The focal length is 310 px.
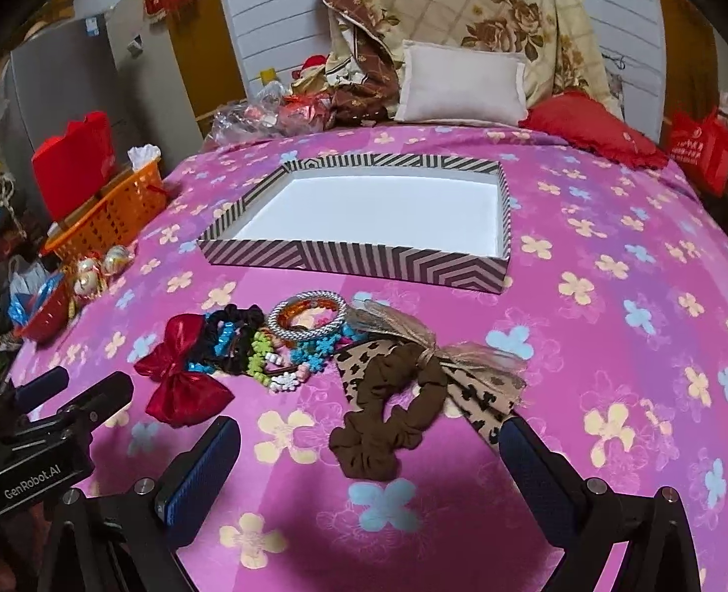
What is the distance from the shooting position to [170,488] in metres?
0.057

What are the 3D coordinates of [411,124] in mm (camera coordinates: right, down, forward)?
(144, -532, 837)

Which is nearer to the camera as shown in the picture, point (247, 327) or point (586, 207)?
point (247, 327)

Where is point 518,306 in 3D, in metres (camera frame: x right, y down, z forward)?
(0.126, 0.006, 0.227)

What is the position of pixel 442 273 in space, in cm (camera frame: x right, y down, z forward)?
(6.4, -1.9, 24.4)

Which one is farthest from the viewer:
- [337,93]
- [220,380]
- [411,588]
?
[337,93]

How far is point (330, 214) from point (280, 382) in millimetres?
238

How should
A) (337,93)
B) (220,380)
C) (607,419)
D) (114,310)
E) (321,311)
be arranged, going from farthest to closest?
1. (337,93)
2. (114,310)
3. (321,311)
4. (220,380)
5. (607,419)

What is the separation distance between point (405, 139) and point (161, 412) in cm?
60.2

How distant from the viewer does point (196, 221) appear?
43.7cm

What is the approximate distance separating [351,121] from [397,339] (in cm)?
90.6

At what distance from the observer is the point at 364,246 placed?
0.249 m

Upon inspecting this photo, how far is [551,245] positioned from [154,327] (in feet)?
1.440

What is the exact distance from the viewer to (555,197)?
354 millimetres

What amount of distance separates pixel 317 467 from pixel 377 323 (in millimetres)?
97

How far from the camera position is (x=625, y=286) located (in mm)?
224

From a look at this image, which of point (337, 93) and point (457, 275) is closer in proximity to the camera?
point (457, 275)

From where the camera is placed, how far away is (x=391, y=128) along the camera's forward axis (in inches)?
26.11

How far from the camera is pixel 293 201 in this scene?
1.376 feet

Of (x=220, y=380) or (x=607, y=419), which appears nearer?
(x=607, y=419)

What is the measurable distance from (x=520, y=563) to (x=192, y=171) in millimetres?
934

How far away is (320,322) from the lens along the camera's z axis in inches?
9.66

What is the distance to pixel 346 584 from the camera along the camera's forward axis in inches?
4.23
